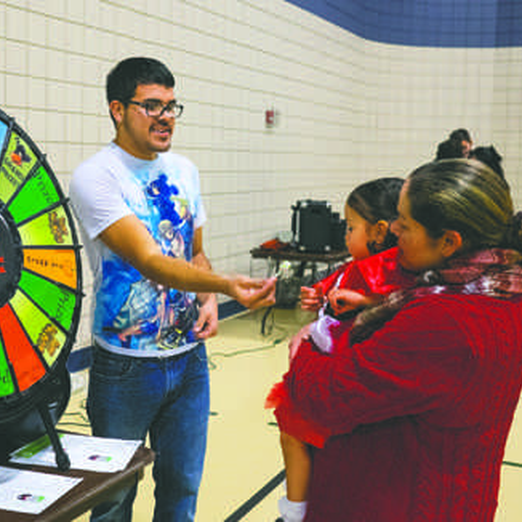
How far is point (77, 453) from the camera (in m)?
1.380
